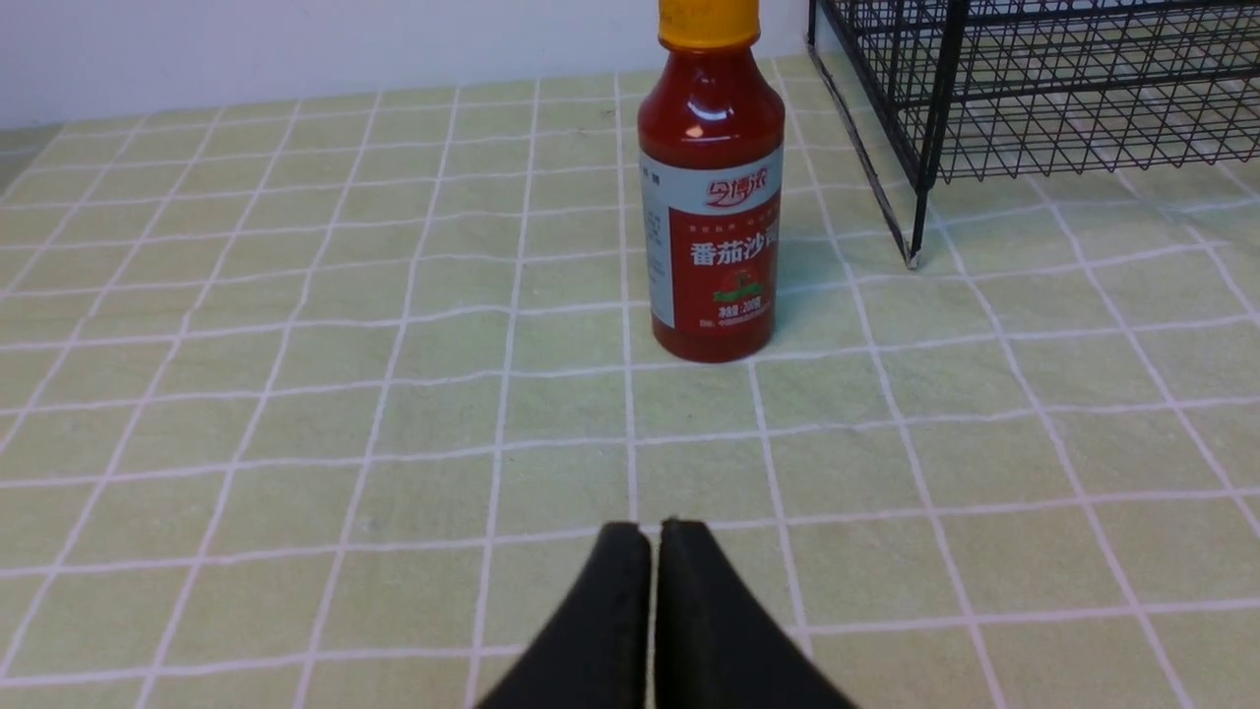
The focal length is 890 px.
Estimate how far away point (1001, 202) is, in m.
0.420
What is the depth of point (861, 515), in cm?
29.2
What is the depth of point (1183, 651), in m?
0.250
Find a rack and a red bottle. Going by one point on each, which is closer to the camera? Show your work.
Rack: pixel (1017, 87), depth ~ 50.2 cm
Red bottle: pixel (711, 111), depth ~ 29.1 cm
Compare the depths: 29.1 < 50.2
Closer to the camera: red bottle
